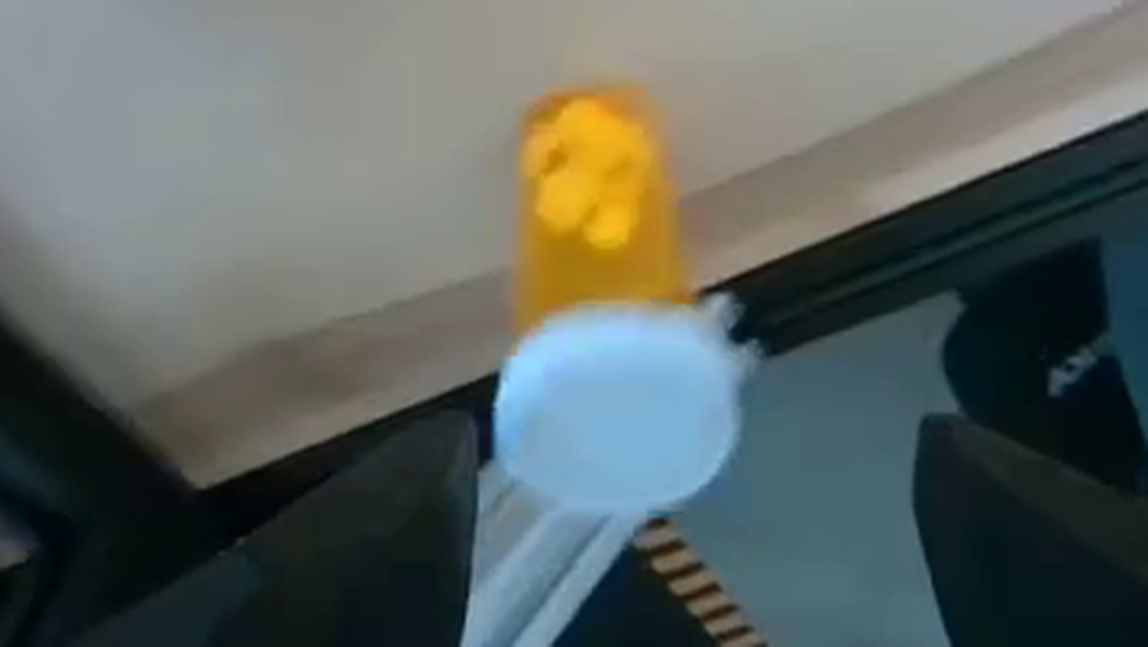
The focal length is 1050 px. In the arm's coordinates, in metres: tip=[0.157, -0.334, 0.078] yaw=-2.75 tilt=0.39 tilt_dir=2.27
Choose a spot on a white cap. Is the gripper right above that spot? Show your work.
White cap: pixel (628, 373)
Spot straight below the gripper: (667, 318)
Offset right in the image ≈ -0.005 m
Offset up in the image ≈ -0.003 m
Image right, in the arm's axes = (cos(yaw), sin(yaw)) = (cos(-2.75), sin(-2.75)) = (-0.924, -0.382)
Image up, in the arm's axes = (-sin(yaw), cos(yaw)) = (0.382, -0.924)
Move = offset right × image right + offset up × image up = -0.005 × (-0.924, -0.382) + (-0.003) × (0.382, -0.924) = (0.003, 0.005) m
New position = tip + move = (0.157, -0.334) + (0.003, 0.005) = (0.160, -0.329) m
Length of the move = √(0.003² + 0.005²) = 0.006 m
Lined up (within 0.02 m)? 0.006 < 0.02, so yes
